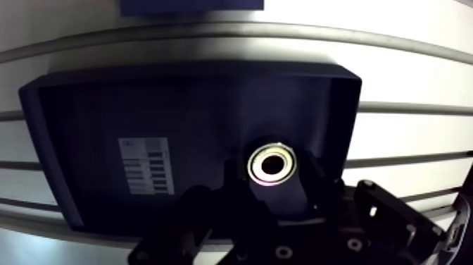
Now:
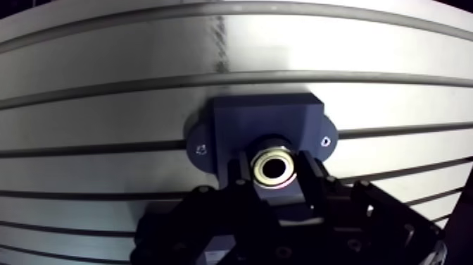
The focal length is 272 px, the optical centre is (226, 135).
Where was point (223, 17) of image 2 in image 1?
out of view
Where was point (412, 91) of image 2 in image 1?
out of view
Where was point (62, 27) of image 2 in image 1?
out of view
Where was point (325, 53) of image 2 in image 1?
out of view
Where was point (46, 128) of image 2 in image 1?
out of view
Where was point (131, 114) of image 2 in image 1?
out of view
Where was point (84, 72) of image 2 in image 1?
out of view
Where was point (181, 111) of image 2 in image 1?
out of view
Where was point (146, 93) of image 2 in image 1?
out of view
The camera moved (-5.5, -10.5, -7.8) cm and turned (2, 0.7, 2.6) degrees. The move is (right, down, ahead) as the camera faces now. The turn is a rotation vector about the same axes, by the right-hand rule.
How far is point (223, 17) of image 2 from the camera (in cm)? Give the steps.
In image 1: out of view, so can't triangulate
Estimated depth ≈ 16.9 cm
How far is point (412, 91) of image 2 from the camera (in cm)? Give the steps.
In image 1: out of view, so can't triangulate
Estimated depth ≈ 19.8 cm
